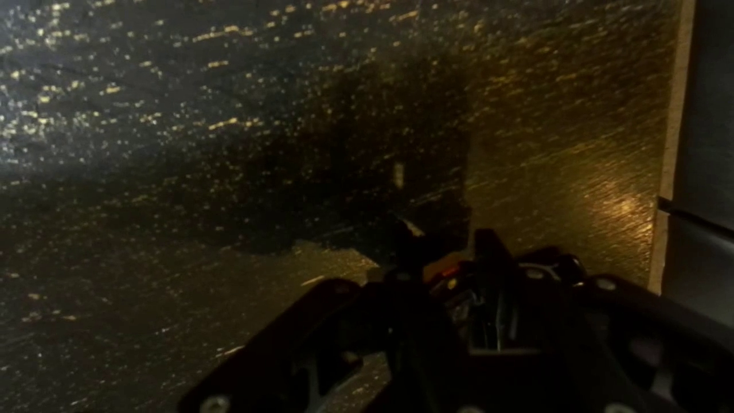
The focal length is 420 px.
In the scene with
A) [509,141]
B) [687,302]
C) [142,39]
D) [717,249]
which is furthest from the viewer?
[687,302]

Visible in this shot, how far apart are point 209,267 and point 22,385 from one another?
75 millimetres

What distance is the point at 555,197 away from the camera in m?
0.188

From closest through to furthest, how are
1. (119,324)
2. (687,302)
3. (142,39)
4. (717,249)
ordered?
(142,39) < (119,324) < (717,249) < (687,302)

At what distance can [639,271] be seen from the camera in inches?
8.94

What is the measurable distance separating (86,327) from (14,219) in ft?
0.141

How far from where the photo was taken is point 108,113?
0.123 metres

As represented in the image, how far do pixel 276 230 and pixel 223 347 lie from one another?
0.176 ft

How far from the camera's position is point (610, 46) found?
166 mm

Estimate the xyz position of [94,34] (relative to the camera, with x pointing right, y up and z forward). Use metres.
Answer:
(-0.075, 0.048, 0.115)

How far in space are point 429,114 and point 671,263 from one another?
0.665 metres

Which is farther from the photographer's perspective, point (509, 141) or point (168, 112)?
point (509, 141)

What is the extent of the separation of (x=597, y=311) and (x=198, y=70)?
0.438 ft

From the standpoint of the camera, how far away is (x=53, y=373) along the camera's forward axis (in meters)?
0.147

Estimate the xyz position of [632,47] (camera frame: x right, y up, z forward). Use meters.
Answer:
(0.106, 0.065, 0.170)

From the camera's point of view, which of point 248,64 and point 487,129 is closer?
point 248,64

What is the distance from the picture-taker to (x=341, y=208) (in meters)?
0.158

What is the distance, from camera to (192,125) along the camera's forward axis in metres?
0.131

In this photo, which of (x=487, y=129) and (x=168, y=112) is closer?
(x=168, y=112)

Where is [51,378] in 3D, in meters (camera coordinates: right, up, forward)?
(-0.112, -0.060, 0.148)

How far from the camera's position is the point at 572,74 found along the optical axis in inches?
6.53

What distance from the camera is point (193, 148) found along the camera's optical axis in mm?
133

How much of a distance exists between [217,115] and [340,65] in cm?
4.3
